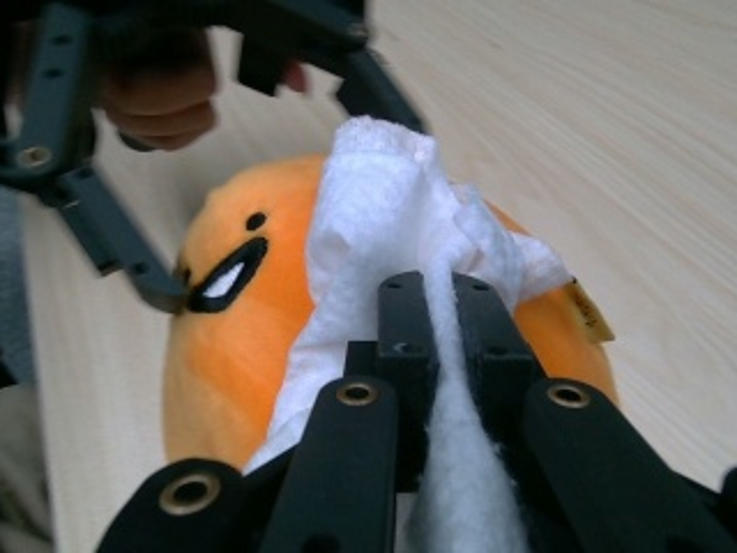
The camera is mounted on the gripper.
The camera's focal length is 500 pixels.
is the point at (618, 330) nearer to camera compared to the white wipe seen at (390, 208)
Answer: No
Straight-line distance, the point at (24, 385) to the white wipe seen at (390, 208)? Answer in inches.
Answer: 13.2 in
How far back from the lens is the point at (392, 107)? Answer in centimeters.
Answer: Depth: 16.3 cm.
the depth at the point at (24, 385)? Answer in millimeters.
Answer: It's 339 mm away.
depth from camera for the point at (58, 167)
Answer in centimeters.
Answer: Its depth is about 12.5 cm.
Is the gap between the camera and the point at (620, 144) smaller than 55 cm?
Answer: Yes
